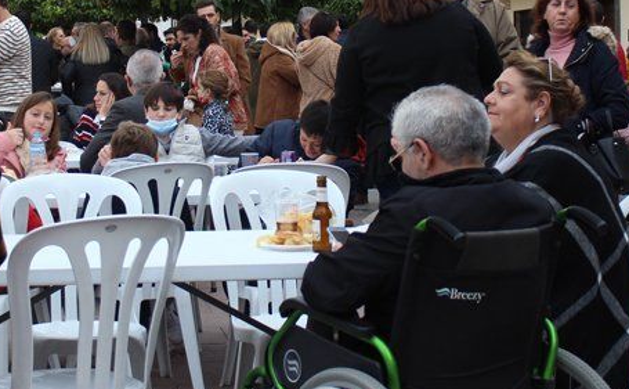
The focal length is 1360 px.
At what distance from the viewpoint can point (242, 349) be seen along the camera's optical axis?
5.17 meters

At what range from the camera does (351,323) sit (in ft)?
11.6

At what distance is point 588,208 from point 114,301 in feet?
4.61

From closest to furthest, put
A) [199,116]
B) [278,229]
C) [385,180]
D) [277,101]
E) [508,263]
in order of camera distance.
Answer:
[508,263] → [278,229] → [385,180] → [199,116] → [277,101]

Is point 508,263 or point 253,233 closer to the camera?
point 508,263

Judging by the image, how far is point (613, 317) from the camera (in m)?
3.93

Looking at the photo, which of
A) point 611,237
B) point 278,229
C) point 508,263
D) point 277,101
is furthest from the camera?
point 277,101

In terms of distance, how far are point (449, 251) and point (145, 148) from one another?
11.4 feet

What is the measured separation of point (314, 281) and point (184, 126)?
4.11 m

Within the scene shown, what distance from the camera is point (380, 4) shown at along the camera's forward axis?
5.57 metres

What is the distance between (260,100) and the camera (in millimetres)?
10703

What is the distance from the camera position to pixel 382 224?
3463 mm

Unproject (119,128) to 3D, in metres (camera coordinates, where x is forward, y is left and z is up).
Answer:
(6.56, 0.95, 0.32)

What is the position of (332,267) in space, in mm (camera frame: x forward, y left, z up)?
(3555, -46, -190)

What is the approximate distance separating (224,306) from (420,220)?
1.05 meters

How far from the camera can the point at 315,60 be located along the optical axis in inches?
389

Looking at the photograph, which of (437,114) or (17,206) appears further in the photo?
(17,206)

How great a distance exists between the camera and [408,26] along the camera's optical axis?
5555 millimetres

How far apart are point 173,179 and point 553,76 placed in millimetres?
2311

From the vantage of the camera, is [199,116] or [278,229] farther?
[199,116]

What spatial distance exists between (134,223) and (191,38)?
6529 mm

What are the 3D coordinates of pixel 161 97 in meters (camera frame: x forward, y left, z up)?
(7.50, 0.85, 0.54)

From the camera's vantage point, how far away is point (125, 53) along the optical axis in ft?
43.1
